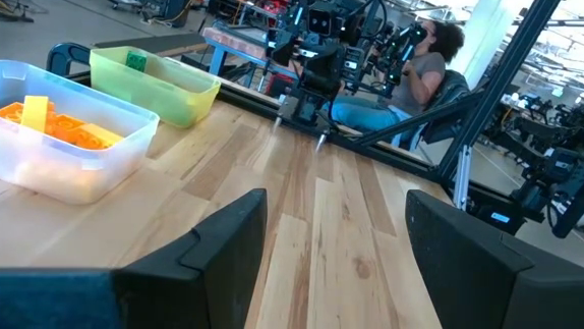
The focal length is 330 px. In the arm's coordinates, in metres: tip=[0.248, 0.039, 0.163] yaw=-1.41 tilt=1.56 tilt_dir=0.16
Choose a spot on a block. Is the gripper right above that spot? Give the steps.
Block: pixel (36, 104)
Going straight down, the gripper lands: below the image
Offset right in the image: about -0.277 m
Offset up in the image: about 0.242 m
Image right, in the arm's axes = (cos(yaw), sin(yaw)) = (cos(-1.41), sin(-1.41)) = (0.160, -0.987)
Image up, in the arm's axes = (-sin(yaw), cos(yaw)) = (0.987, 0.160)
Move = offset right * image right + offset up * image up = -0.277 * (0.160, -0.987) + 0.242 * (0.987, 0.160) = (0.195, 0.312) m
Goal = tip + move = (0.248, 0.039) + (0.195, 0.312) = (0.443, 0.351) m
Length of the move = sqrt(0.195^2 + 0.312^2) = 0.368 m
Lined up (within 0.02 m)? 0.368 >= 0.02, so no
